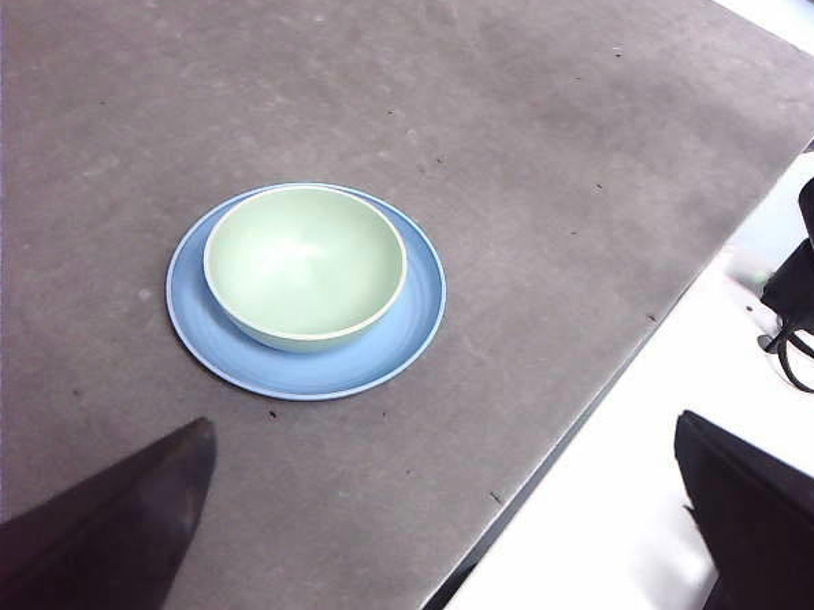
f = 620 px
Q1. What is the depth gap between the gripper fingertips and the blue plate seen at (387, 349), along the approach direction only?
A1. 310 millimetres

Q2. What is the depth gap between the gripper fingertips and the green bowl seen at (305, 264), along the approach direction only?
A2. 368 millimetres

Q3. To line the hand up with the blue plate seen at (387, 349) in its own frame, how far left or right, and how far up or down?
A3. left 46 millimetres; down 138 millimetres

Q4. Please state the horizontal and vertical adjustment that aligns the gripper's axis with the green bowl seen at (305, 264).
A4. left 115 millimetres; down 90 millimetres

